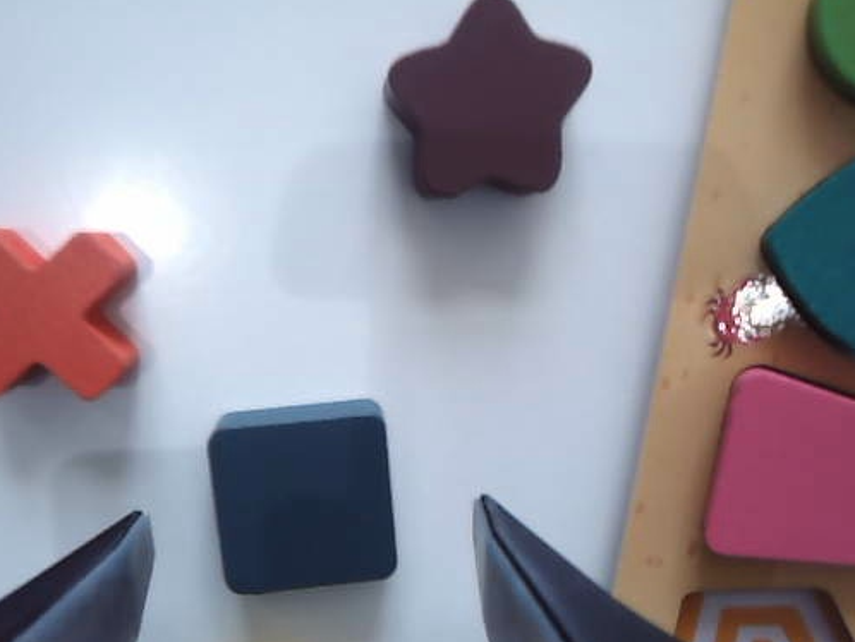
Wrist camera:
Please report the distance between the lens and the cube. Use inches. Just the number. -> 5.3
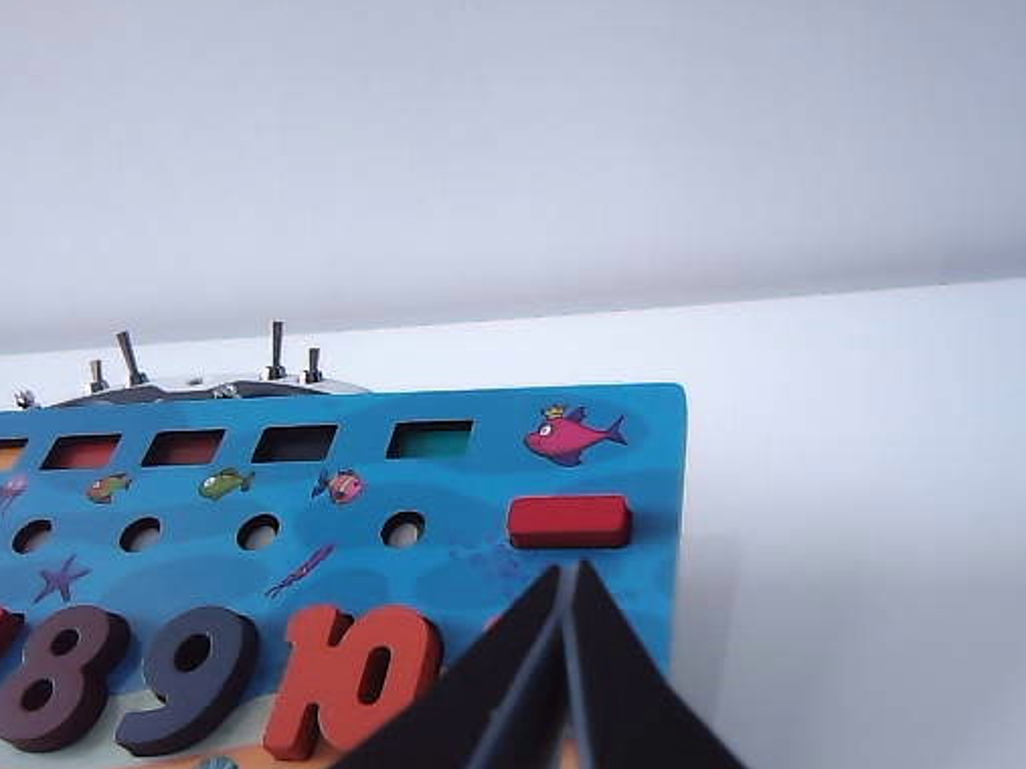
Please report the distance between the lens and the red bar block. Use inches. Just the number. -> 9.6
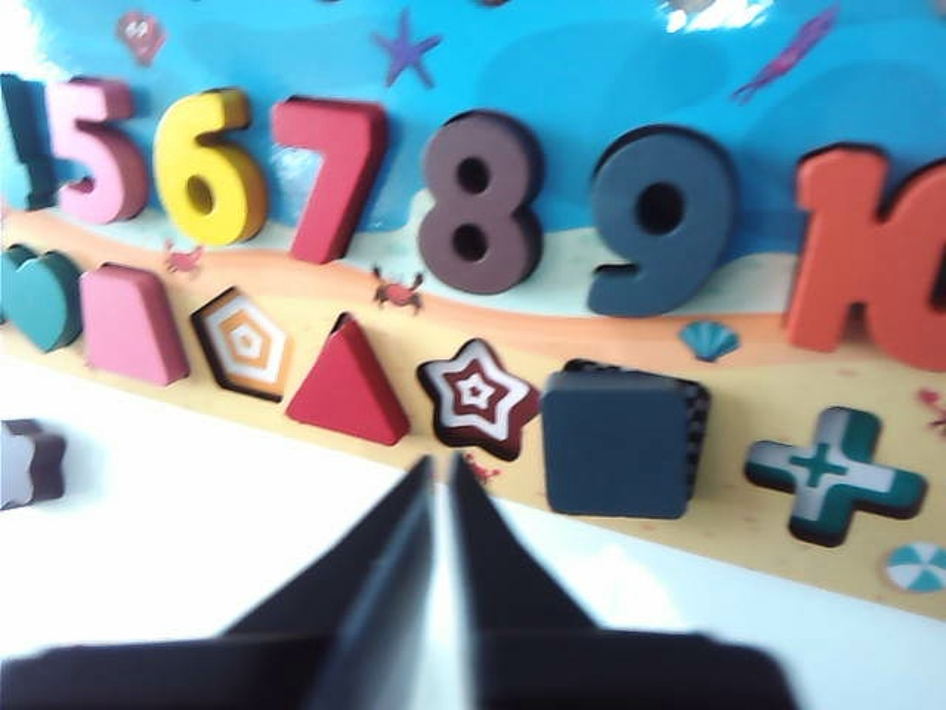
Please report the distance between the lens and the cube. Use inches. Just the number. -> 5.8
